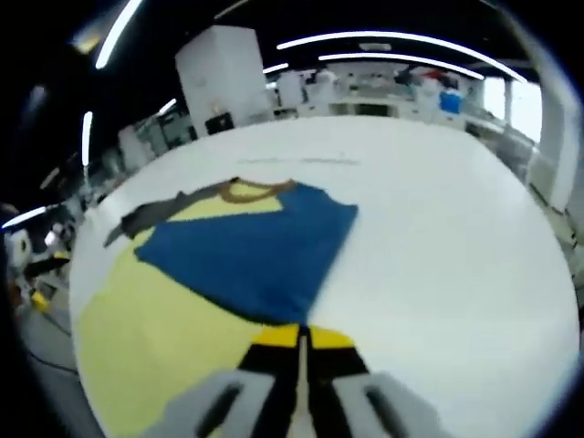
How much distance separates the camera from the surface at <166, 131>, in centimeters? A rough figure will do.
405

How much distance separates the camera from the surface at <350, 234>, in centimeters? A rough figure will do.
19

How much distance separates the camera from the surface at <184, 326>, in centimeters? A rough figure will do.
14

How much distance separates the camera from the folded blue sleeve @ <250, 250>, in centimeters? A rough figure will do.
19

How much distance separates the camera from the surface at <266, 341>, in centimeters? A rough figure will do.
8

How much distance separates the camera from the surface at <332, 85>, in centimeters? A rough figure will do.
186

